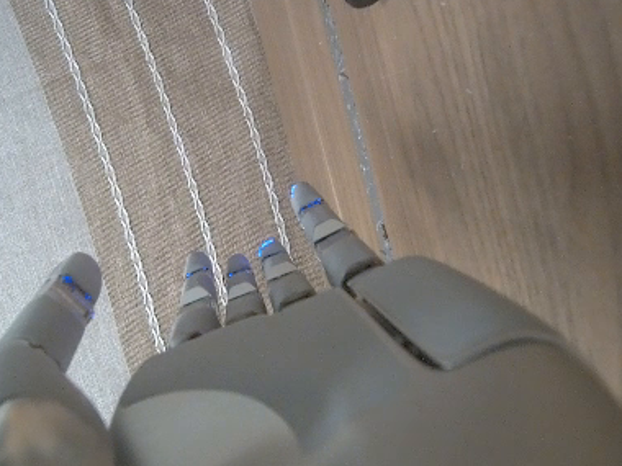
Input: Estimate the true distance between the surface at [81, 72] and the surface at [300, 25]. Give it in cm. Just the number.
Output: 32.7
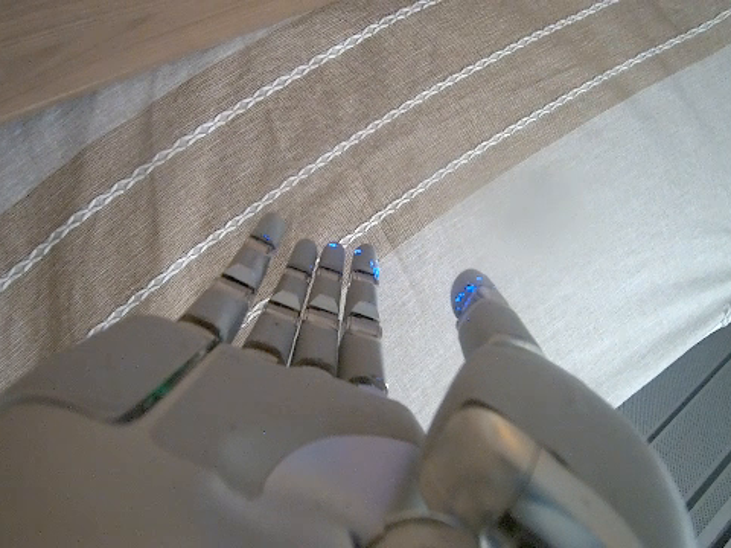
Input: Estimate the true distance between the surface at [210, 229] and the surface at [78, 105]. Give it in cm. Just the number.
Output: 18.2
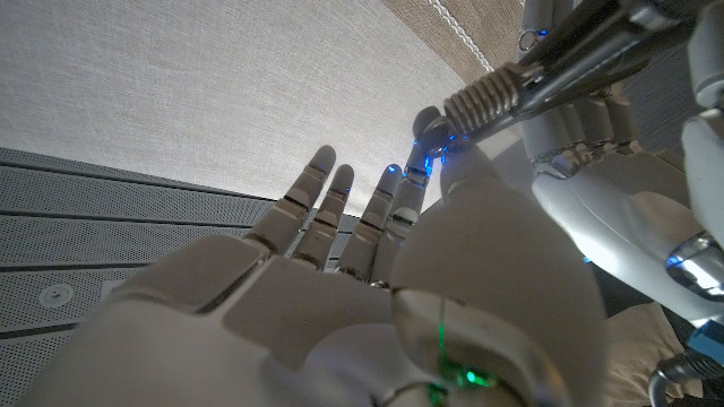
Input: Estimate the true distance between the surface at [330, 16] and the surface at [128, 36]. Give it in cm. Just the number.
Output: 27.8
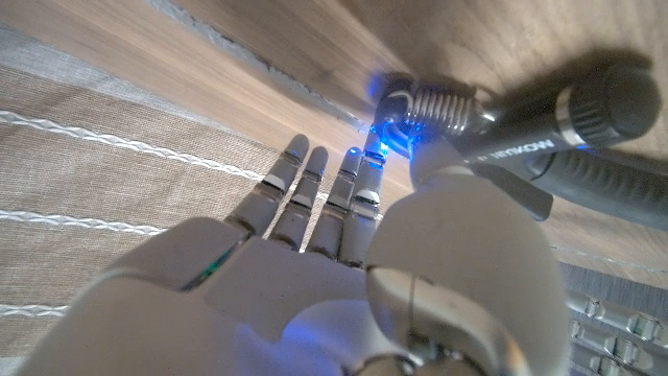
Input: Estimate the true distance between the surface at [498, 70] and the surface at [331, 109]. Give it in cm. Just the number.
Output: 10.2
